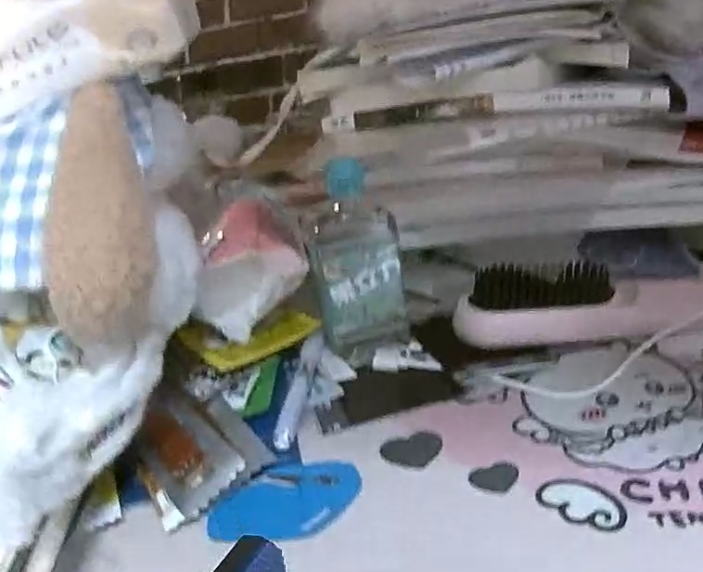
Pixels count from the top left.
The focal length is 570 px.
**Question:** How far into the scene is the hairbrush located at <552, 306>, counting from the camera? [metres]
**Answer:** About 0.308 m.

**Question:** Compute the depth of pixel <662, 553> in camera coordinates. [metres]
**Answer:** It's 0.177 m away.

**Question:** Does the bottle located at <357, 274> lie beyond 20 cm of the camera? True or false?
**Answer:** true

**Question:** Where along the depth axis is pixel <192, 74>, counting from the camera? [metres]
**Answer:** Around 0.563 m.

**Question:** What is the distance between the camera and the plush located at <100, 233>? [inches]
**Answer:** Its depth is about 7.7 in.

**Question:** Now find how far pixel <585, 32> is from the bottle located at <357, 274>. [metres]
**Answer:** Roughly 0.229 m in a straight line.

